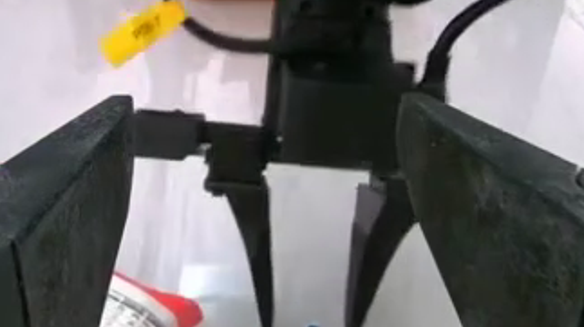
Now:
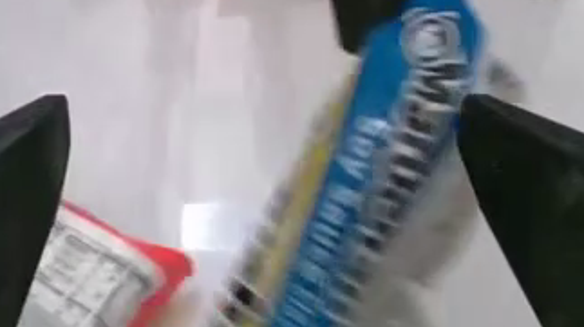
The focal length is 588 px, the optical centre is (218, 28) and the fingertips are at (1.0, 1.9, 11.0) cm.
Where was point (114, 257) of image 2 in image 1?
[132, 304]
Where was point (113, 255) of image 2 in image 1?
[131, 303]
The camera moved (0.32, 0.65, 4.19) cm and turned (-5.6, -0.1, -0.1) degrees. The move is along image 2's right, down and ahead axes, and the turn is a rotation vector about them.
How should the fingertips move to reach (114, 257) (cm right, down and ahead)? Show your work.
Same point in image 1: (132, 304)
Lens distortion: small
With the camera's turn undone = (132, 304) rotated by (5.6, 0.1, 0.1) degrees = (136, 237)
Disparity in x = 136 - 114 = 22 px
Pixels from centre = 136 - 218 = -82 px
Depth = (focal length × move right - pixels from centre × move ahead) / disparity = (588 × 0.32 - (-82) × 4.19) / 22 = (188.16 - (-343.58)) / 22 = 531.74 / 22 = 24.2 cm
Right of the camera = (x - centre x) × depth / focal length = (114 - 218) × 24.2 / 588 = -4.3 cm
Down from the camera = (y - centre y) × depth / focal length = (257 - 28) × 24.2 / 588 = 9.4 cm
Offset = (right, down, depth) - fingertips = (-4.3, 9.4, 24.2) - (1.0, 1.9, 11.0) = (-5.3, 7.5, 13.2) cm
Between the fingers? no
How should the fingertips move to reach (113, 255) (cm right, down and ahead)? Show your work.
Same point in image 1: (131, 303)
Lens distortion: small
With the camera's turn undone = (131, 303) rotated by (5.6, 0.1, 0.1) degrees = (135, 236)
Disparity in x = 135 - 113 = 22 px
Pixels from centre = 135 - 218 = -83 px
Depth = (focal length × move right - pixels from centre × move ahead) / disparity = (588 × 0.32 - (-83) × 4.19) / 22 = (188.16 - (-347.77)) / 22 = 535.93 / 22 = 24.4 cm
Right of the camera = (x - centre x) × depth / focal length = (113 - 218) × 24.4 / 588 = -4.4 cm
Down from the camera = (y - centre y) × depth / focal length = (255 - 28) × 24.4 / 588 = 9.4 cm
Offset = (right, down, depth) - fingertips = (-4.4, 9.4, 24.4) - (1.0, 1.9, 11.0) = (-5.4, 7.5, 13.4) cm
Between the fingers? no
